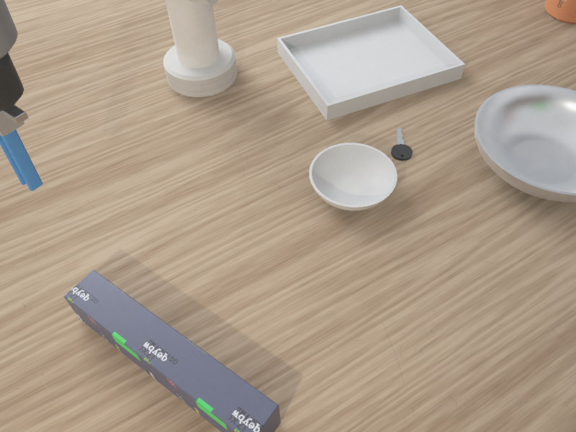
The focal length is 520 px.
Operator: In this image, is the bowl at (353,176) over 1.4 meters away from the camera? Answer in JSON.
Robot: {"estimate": false}
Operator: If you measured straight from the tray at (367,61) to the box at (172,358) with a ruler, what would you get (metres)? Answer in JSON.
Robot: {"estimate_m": 0.507}
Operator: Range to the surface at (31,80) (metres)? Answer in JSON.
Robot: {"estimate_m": 0.735}
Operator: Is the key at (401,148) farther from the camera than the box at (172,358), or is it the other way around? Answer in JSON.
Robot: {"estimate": "key"}
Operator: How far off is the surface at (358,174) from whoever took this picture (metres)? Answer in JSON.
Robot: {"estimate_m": 0.605}
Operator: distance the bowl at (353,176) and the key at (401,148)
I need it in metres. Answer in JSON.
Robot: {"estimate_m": 0.076}
